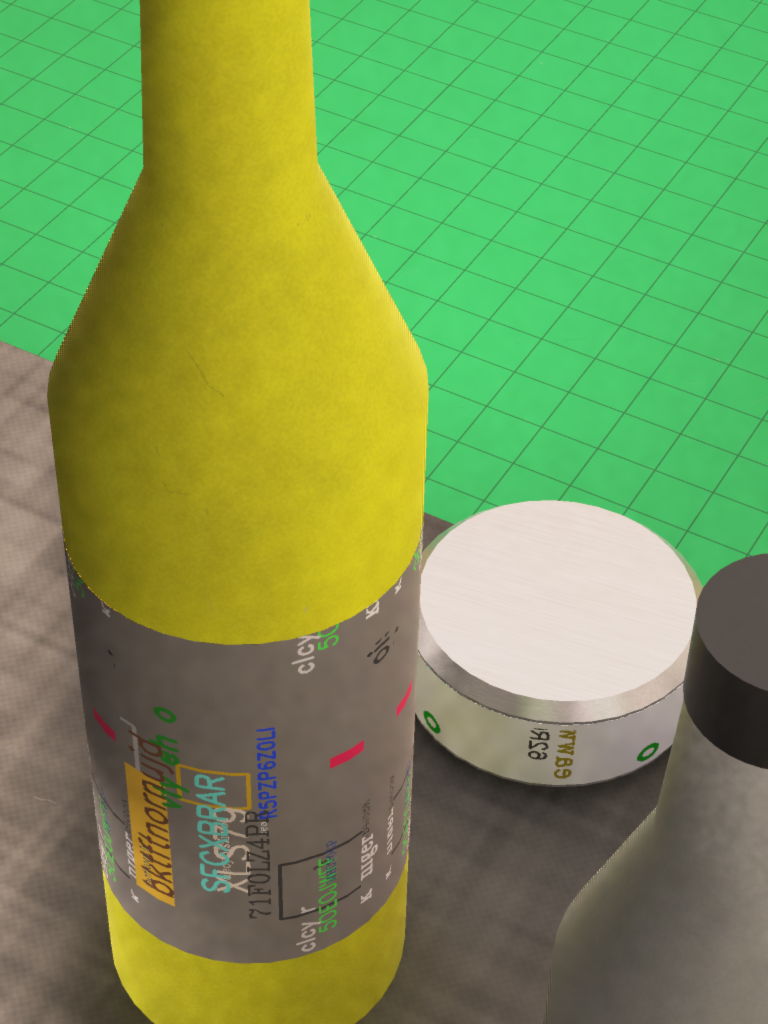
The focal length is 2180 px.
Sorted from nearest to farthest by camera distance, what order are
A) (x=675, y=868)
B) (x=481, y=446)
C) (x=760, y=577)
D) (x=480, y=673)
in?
(x=760, y=577) < (x=675, y=868) < (x=480, y=673) < (x=481, y=446)

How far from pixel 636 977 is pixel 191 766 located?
0.13m

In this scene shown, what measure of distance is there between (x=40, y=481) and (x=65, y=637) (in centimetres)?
6.8

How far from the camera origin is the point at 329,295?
40.1 cm

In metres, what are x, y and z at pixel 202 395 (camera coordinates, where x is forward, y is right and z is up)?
(0.399, -0.033, 0.021)

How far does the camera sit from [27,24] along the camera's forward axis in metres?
2.08

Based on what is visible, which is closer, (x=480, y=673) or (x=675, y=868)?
(x=675, y=868)

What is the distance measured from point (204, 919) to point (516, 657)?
129mm

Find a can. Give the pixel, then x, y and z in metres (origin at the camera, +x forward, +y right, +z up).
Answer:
[553, 642], at (0.591, 0.046, -0.035)

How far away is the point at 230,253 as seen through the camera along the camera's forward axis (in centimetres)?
39.0

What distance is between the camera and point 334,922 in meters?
0.51

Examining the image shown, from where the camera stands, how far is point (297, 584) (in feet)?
1.39

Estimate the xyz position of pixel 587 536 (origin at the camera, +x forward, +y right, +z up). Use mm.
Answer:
(620, 58, -7)

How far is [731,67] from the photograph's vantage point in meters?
2.05

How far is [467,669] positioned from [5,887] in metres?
0.14

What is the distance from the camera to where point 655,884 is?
0.36 m

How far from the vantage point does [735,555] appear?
1581 millimetres

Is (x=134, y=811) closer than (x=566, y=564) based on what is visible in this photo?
Yes
